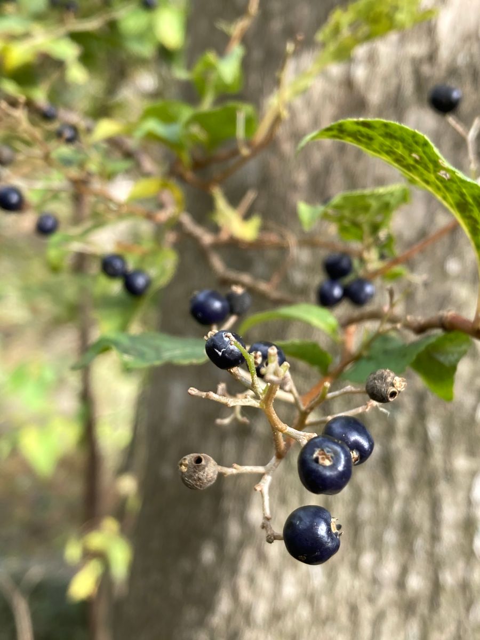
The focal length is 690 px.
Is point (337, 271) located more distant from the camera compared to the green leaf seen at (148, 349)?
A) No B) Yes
B
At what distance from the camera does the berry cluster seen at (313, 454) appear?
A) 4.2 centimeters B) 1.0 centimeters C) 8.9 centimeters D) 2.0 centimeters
C
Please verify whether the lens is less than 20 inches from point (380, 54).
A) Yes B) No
A
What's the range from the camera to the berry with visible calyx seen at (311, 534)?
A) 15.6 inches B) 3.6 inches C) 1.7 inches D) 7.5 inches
B
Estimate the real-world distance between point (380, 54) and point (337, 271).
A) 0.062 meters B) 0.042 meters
A
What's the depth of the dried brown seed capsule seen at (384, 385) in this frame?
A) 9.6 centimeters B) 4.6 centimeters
A
